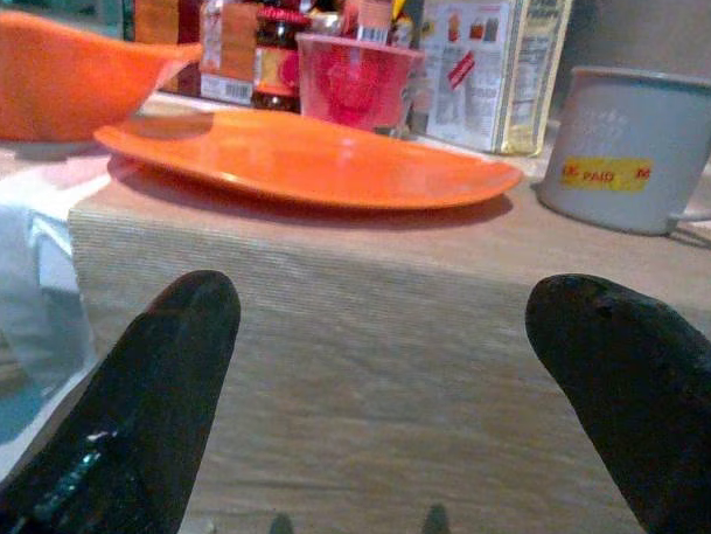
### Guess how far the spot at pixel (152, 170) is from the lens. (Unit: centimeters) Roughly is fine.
22 cm

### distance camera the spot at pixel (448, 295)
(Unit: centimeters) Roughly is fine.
17 cm

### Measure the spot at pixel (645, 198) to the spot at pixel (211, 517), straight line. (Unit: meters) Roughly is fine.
0.28 m

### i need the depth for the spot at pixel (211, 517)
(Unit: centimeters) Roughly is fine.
25 cm

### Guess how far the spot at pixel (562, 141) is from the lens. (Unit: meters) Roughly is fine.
0.27 m

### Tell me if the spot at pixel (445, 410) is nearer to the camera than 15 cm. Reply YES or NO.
NO

